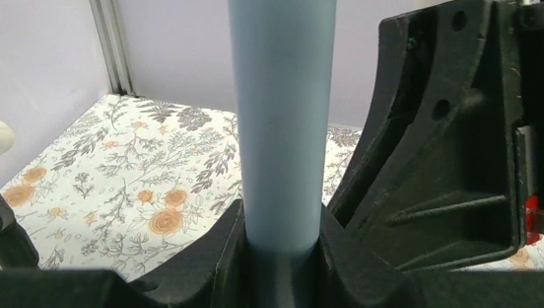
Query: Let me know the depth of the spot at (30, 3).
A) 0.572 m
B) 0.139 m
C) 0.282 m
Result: A)
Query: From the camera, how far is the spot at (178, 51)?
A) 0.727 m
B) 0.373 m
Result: A)
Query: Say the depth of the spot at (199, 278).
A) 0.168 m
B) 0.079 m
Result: B)
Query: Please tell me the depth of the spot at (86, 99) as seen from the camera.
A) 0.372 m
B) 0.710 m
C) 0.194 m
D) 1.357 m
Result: B)
